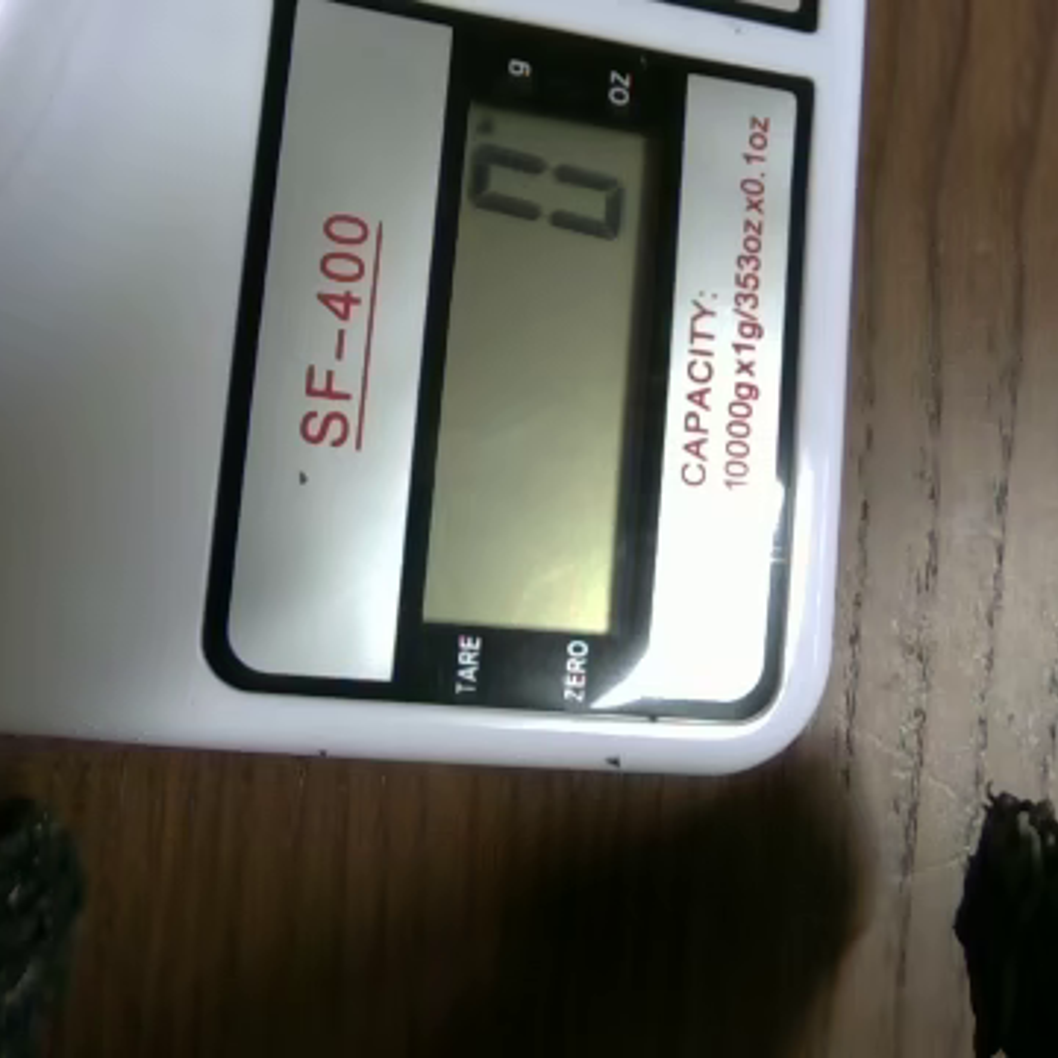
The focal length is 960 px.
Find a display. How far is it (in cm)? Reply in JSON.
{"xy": [553, 207], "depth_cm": 9.7}
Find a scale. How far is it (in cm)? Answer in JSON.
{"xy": [251, 407], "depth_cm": 9.0}
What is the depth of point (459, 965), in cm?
10.8
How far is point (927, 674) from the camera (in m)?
0.115
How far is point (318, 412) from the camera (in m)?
0.091
